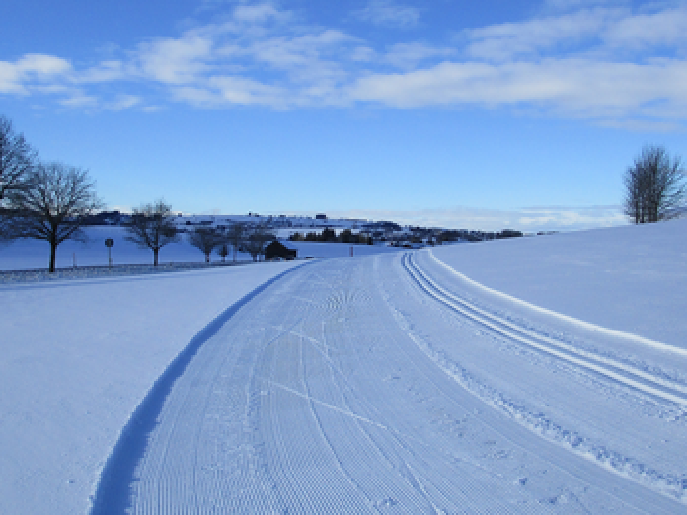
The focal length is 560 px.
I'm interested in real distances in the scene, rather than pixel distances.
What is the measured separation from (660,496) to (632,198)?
196 ft

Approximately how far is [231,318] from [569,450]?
26.4ft

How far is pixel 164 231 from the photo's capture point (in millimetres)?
54437

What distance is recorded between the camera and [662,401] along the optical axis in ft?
18.5

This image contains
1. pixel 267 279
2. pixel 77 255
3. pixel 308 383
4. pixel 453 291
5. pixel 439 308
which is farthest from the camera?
pixel 77 255

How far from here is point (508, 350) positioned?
25.8 ft

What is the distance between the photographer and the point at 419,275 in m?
19.0

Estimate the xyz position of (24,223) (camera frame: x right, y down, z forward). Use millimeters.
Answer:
(-19441, -2082, 33845)

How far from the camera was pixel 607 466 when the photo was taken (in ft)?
14.3

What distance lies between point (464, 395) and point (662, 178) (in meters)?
57.6

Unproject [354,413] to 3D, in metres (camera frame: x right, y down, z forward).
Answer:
(0.11, 1.55, 5.71)

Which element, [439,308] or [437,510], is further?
[439,308]

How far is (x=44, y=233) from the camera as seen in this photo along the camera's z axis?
36483 millimetres

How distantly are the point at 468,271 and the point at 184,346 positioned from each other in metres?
11.6

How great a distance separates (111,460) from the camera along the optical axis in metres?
4.58

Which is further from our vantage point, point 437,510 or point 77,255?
point 77,255

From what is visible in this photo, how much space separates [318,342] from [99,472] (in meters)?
4.97

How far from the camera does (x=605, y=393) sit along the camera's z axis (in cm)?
592

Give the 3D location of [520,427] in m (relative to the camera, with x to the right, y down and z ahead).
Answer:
(1.59, 1.52, 5.15)

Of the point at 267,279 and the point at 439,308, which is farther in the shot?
the point at 267,279

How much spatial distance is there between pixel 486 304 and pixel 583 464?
745 centimetres

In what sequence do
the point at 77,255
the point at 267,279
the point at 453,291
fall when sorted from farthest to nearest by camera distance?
the point at 77,255
the point at 267,279
the point at 453,291

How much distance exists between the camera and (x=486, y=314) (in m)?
10.6
